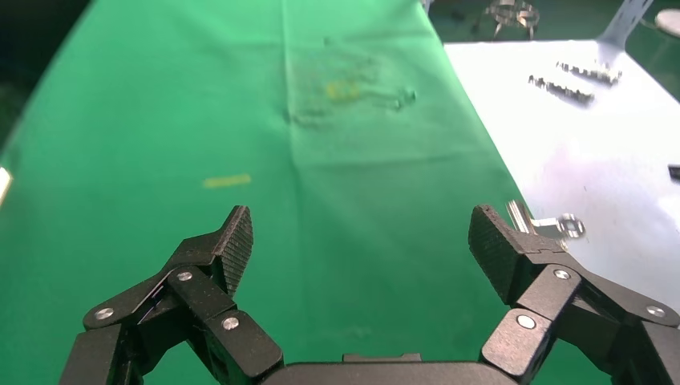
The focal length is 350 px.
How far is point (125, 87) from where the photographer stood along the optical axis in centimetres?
45.2

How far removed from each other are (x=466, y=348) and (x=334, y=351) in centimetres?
9.9

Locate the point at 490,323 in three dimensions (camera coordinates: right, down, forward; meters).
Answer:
(0.117, 0.101, 0.275)

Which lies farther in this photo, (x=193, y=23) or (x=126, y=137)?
(x=193, y=23)

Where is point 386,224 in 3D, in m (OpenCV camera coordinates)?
(0.042, 0.026, 0.329)

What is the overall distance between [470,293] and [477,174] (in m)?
0.135

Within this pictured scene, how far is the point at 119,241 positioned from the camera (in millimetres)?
318

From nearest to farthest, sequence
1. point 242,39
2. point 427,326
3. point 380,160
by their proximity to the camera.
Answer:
point 427,326 < point 380,160 < point 242,39

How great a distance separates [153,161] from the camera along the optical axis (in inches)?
14.85

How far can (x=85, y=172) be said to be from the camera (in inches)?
14.48

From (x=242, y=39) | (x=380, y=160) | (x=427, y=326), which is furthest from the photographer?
(x=242, y=39)

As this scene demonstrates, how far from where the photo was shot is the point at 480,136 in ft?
1.322

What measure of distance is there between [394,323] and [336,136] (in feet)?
0.713

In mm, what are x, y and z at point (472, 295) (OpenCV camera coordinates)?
(108, 82, 288)

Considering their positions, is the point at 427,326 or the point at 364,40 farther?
the point at 364,40

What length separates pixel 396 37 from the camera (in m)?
0.533

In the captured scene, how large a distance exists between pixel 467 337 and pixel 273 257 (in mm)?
171

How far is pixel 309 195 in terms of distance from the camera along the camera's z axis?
13.73 inches

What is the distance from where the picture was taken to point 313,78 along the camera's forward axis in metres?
0.470

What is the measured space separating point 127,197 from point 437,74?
40.4cm

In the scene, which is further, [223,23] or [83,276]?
[223,23]

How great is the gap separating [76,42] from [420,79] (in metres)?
0.505

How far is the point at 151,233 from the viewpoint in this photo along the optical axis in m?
0.323
